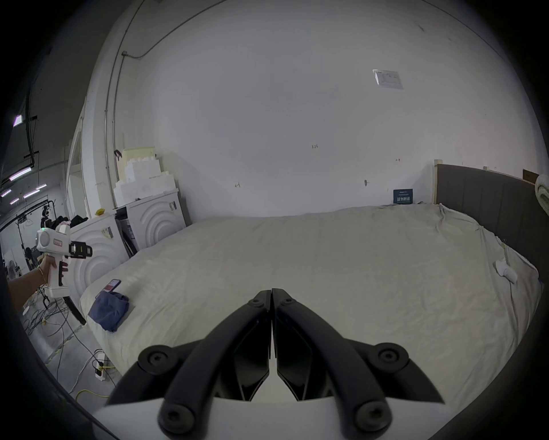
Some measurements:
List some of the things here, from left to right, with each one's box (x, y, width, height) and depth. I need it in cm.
- white washing machine: [117, 189, 69, 62], 98.6 cm
- white foam block: [125, 158, 36, 24], 92.6 cm
- dark blue box: [393, 189, 20, 15], 94.8 cm

